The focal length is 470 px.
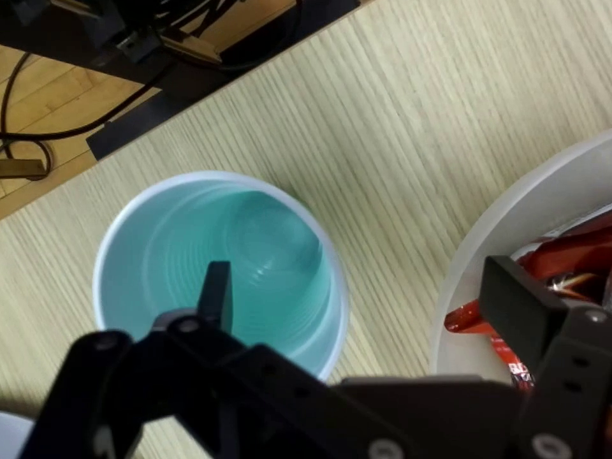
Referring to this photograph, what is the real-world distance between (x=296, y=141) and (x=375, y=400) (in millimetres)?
194

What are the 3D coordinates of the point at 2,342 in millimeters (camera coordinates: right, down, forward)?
(-211, 78, 308)

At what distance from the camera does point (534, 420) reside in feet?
0.256

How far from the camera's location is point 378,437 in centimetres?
7.3

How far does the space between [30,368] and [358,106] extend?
278mm

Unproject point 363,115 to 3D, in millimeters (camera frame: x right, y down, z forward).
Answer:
(31, -63, 262)

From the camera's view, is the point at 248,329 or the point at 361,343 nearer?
the point at 248,329

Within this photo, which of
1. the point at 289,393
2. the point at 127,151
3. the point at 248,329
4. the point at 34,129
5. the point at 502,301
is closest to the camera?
the point at 289,393

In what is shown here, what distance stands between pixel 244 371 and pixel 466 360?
0.216 metres

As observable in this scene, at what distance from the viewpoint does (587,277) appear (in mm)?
208

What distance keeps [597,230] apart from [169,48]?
290mm

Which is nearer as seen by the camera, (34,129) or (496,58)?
(496,58)

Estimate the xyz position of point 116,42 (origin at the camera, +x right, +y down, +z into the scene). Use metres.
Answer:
(-0.108, -0.107, 0.260)

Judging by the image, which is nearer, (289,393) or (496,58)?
(289,393)

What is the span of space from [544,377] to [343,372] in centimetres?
20.4

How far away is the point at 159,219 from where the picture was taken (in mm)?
199

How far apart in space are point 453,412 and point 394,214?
0.184 metres

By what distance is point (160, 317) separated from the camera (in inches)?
4.82

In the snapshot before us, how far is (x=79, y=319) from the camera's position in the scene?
0.298 m

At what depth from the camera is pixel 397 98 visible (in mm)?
259

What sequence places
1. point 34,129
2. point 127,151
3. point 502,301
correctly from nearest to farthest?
point 502,301, point 127,151, point 34,129

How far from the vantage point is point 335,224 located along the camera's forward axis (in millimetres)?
272

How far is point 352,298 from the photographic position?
278mm
